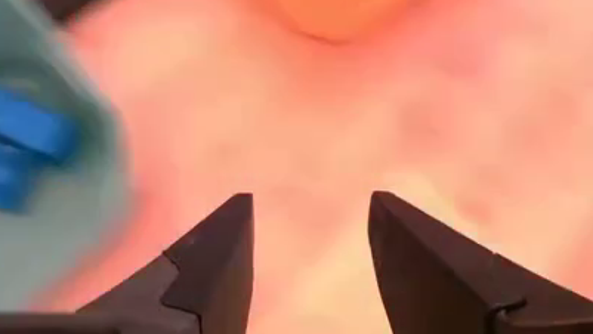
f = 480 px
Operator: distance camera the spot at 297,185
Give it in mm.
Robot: Somewhere near 266 millimeters.
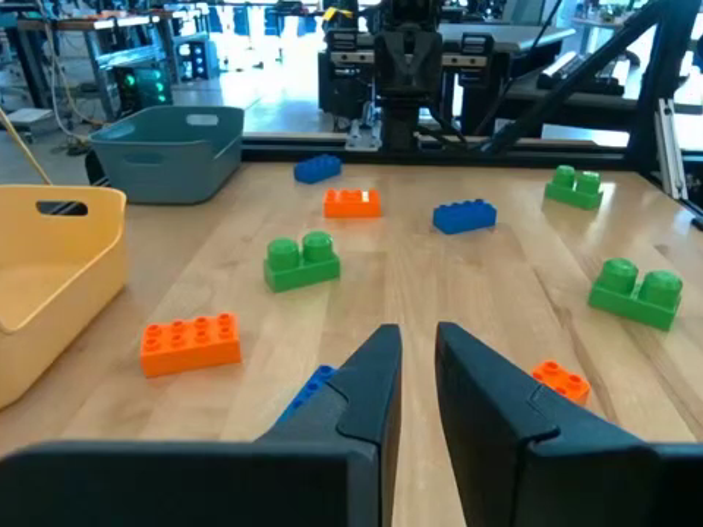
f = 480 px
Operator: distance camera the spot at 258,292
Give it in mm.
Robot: Somewhere near 413 millimeters.
